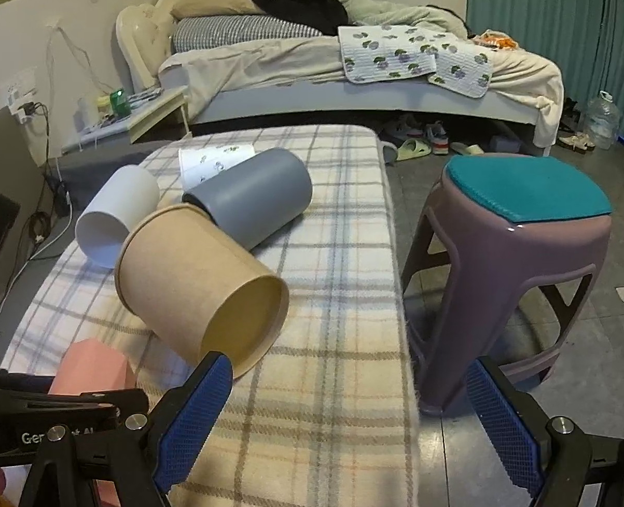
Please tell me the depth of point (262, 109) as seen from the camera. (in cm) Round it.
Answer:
135
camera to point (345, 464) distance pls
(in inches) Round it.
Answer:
6
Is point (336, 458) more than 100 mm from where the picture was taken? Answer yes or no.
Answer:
yes
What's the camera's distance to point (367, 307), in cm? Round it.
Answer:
22
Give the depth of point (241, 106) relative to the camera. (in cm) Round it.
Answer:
135
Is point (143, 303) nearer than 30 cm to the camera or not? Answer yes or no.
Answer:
yes
